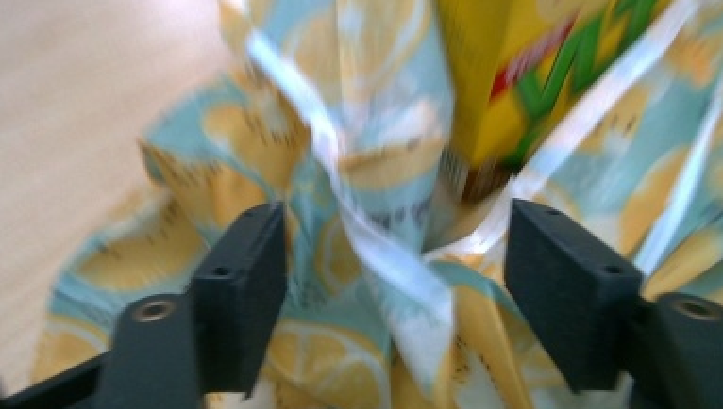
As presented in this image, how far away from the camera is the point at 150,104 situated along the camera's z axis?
21.6 centimetres

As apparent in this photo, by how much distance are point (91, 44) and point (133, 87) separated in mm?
58

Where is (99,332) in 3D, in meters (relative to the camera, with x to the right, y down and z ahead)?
(-0.087, 0.043, 0.133)

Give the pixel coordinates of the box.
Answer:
(510, 66)

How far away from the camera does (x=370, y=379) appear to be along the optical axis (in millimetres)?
125

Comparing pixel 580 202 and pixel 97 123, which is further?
pixel 97 123

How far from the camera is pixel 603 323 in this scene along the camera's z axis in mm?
66

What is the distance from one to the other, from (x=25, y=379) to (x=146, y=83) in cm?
15.5

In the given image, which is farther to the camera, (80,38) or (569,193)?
(80,38)

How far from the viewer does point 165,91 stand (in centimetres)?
22.1

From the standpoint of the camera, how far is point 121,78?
0.751ft

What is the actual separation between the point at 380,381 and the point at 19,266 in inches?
6.10

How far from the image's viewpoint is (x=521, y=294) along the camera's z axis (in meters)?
0.092

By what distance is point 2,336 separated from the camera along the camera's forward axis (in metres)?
0.149

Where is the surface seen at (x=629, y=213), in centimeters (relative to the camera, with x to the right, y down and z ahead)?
(9.7, 0.3, 14.9)

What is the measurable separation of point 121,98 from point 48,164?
5.0cm

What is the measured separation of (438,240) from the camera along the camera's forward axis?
0.164 metres

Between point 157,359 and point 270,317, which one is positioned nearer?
point 157,359
